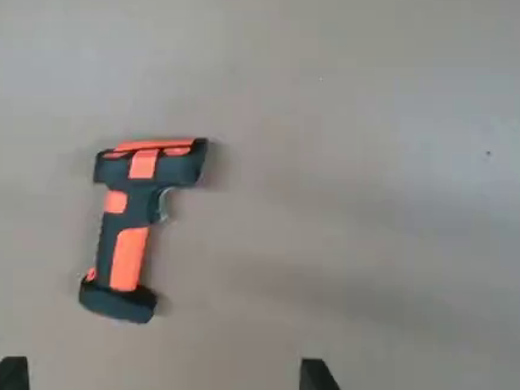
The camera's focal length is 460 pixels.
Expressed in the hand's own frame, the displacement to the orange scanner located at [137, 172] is 4.5 cm left, 5.6 cm up and 26.8 cm forward.
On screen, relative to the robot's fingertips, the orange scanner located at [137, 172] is higher.
